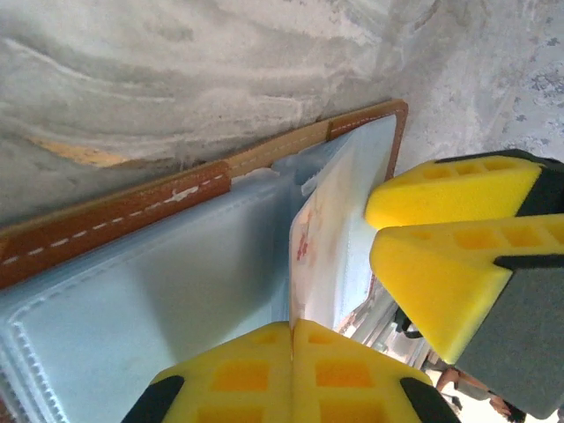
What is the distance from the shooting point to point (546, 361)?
0.303ft

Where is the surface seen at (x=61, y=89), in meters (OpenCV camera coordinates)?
(-0.031, -0.017, 0.046)

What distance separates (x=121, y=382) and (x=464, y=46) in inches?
8.78

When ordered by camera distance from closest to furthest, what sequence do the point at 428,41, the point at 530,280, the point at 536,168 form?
the point at 530,280, the point at 536,168, the point at 428,41

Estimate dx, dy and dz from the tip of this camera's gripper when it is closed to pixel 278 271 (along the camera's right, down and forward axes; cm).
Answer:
(-0.3, -1.8, 0.6)

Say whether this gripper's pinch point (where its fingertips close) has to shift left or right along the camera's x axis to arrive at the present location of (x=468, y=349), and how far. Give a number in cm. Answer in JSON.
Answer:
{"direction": "right", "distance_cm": 5.0}

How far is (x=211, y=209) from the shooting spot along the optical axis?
0.229 ft

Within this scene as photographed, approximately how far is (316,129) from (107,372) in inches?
3.01

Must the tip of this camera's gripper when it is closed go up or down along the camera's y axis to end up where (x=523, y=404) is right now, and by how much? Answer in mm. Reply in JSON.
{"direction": "down", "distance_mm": 21}

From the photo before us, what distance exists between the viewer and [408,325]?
0.378 metres

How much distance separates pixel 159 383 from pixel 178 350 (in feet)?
0.048

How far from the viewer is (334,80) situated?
0.327 ft

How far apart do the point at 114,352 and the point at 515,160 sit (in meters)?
0.150

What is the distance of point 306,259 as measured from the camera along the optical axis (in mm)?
97

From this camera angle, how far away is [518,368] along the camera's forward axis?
95 millimetres

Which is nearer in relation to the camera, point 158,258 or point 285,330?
point 158,258

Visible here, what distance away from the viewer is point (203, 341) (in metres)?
0.082

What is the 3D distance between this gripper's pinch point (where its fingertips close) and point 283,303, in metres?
0.016

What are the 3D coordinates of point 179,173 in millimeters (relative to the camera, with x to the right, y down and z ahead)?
(-21, -8, 67)

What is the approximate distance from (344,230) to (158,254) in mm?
82

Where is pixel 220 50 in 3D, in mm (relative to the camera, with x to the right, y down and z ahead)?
(-12, -30, 65)

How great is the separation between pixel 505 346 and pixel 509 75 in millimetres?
385

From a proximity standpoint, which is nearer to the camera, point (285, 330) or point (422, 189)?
point (285, 330)

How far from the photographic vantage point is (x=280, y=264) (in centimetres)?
9.8

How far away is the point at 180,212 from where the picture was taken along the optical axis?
66mm

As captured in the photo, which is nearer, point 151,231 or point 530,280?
point 151,231

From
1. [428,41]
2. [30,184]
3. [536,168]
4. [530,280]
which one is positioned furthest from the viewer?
[428,41]
